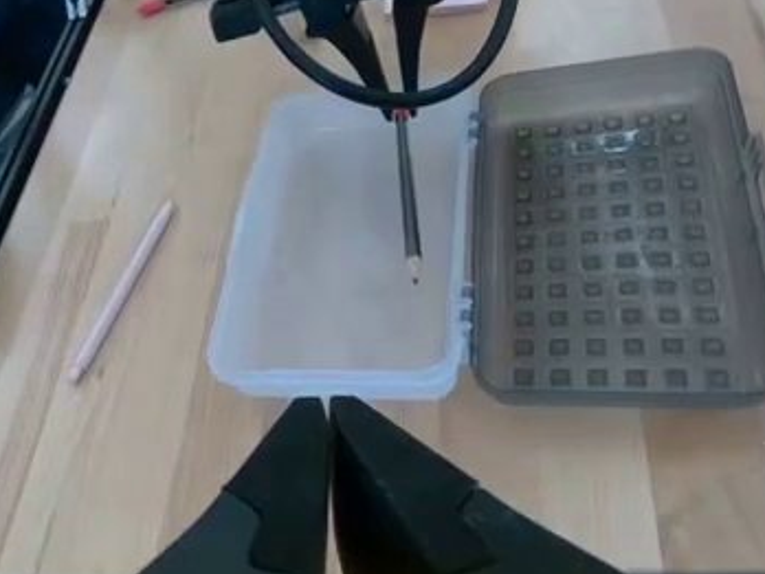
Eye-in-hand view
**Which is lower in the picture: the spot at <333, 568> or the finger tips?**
The spot at <333, 568> is lower in the picture.

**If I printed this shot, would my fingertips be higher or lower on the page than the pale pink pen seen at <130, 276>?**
In the shot, the fingertips appear lower than the pale pink pen seen at <130, 276>.

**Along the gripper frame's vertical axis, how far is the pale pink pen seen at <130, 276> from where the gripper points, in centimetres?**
Move 8.5 centimetres down.

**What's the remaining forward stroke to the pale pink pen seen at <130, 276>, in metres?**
Something like 0.355 metres.

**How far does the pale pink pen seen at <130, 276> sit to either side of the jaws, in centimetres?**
My estimate is 11.0 centimetres left.

